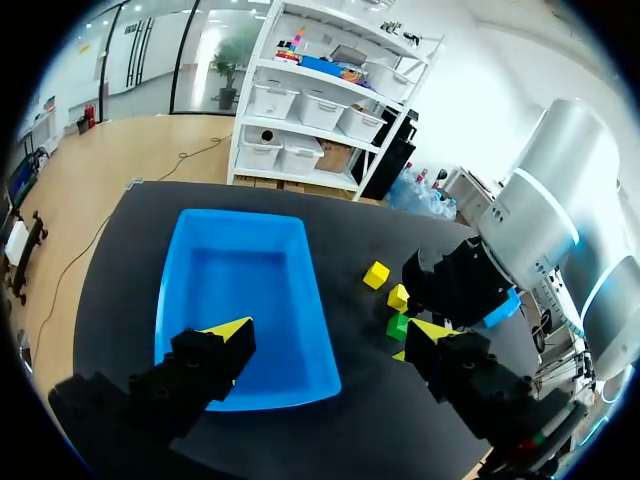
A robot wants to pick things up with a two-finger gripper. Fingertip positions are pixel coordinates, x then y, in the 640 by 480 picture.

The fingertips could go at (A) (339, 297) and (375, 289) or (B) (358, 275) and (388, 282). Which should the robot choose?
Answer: B

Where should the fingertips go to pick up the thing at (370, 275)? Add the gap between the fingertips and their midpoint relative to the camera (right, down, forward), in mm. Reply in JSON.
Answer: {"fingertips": [[361, 268], [385, 285]], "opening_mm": 53, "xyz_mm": [76, 58, 362]}

